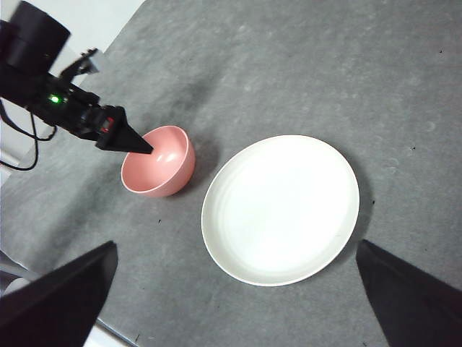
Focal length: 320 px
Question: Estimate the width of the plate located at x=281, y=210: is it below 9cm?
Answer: no

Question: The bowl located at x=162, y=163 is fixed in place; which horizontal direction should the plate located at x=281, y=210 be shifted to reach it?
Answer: left

